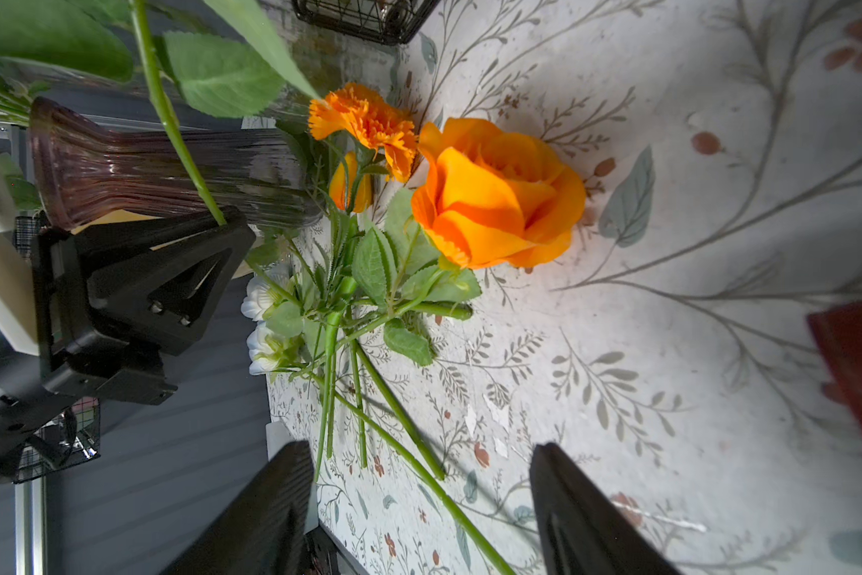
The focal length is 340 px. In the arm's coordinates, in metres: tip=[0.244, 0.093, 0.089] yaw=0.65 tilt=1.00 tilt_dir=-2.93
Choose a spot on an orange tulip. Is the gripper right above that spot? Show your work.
Orange tulip: at (342, 181)
Spot straight below the gripper: (588, 382)
Error right in the image ≈ -0.181 m
Error up in the image ≈ 0.094 m
Image right, in the arm's axes = (cos(yaw), sin(yaw)) = (cos(0.65), sin(0.65)) = (0.796, 0.605)
Image up, in the arm's axes = (-sin(yaw), cos(yaw)) = (-0.605, 0.796)
Move = error right × image right + error up × image up = -0.181 × (0.796, 0.605) + 0.094 × (-0.605, 0.796) = (-0.201, -0.035) m
Goal = tip + move = (0.244, 0.093) + (-0.201, -0.035) = (0.043, 0.058) m
Distance to move = √((-0.201)² + (-0.035)²) = 0.204 m
Lined up (within 0.02 m)? 0.204 ≥ 0.02, so no
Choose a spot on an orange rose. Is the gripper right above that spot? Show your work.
Orange rose: at (500, 202)
Spot straight below the gripper: (588, 382)
Error right in the image ≈ -0.009 m
Error up in the image ≈ 0.069 m
Image right, in the arm's axes = (cos(yaw), sin(yaw)) = (cos(0.65), sin(0.65)) = (0.796, 0.605)
Image up, in the arm's axes = (-sin(yaw), cos(yaw)) = (-0.605, 0.796)
Move = error right × image right + error up × image up = -0.009 × (0.796, 0.605) + 0.069 × (-0.605, 0.796) = (-0.049, 0.049) m
Goal = tip + move = (0.244, 0.093) + (-0.049, 0.049) = (0.195, 0.142) m
Distance to move = √((-0.049)² + 0.049²) = 0.069 m
Lined up (within 0.02 m)? 0.069 ≥ 0.02, so no
